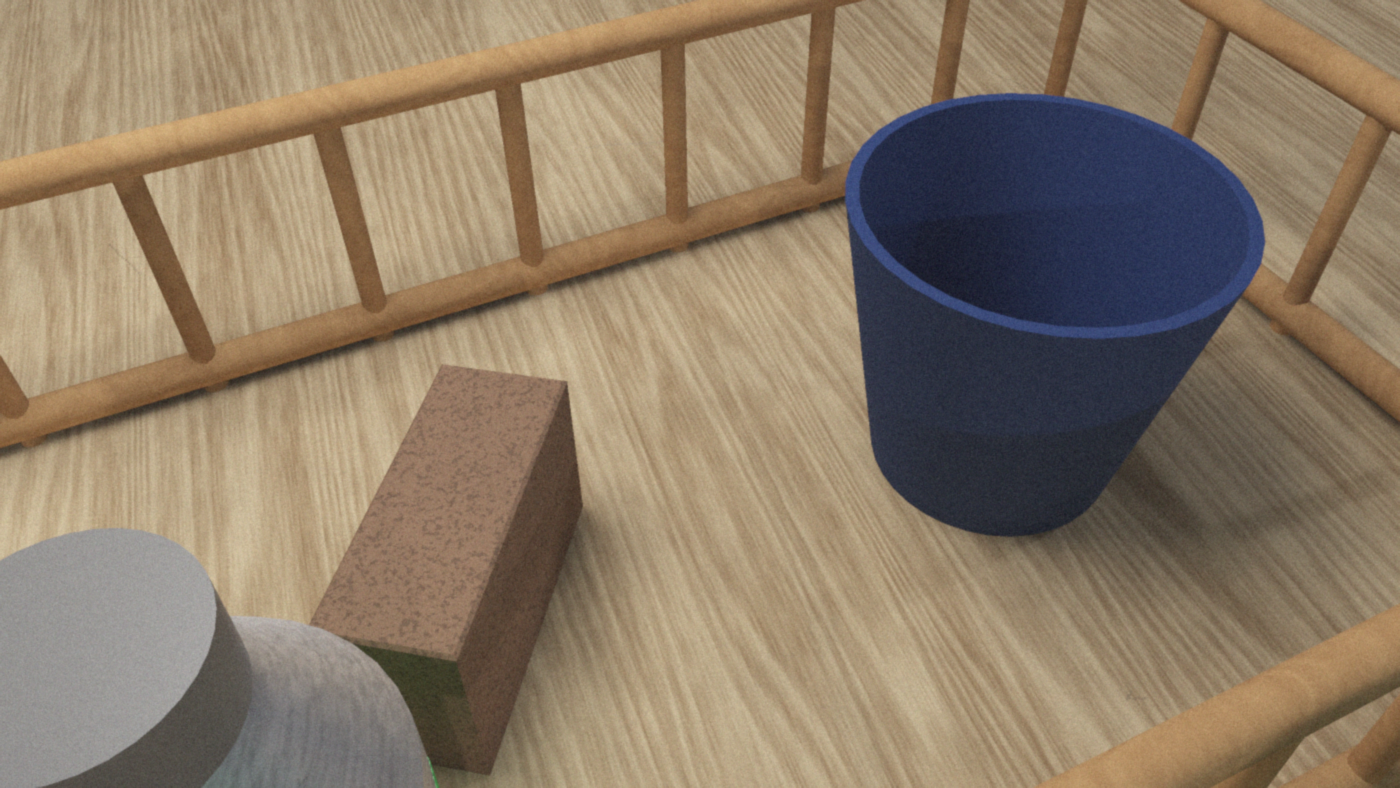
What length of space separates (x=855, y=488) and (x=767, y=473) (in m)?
0.022

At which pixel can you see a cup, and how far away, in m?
[1038, 253], 0.293 m

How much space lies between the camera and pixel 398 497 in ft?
0.751

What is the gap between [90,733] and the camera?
107 mm

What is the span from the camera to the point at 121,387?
0.300 meters

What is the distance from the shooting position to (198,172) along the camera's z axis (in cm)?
38.8

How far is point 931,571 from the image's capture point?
0.886 ft

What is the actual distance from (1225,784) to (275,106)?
0.241 m

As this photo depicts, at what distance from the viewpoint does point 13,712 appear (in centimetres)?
10.9

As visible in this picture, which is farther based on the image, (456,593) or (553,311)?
(553,311)

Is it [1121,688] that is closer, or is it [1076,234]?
[1121,688]

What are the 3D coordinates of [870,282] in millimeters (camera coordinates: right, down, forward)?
(36, -23, 240)

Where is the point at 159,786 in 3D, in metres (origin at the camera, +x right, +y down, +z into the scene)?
(-0.053, 0.038, 0.112)

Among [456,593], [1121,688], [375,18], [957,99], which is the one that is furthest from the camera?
[375,18]

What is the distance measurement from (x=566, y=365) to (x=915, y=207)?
0.345ft

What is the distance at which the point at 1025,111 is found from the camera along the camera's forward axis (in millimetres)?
273

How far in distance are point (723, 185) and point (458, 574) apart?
0.658 feet

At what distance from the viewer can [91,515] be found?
0.932 feet
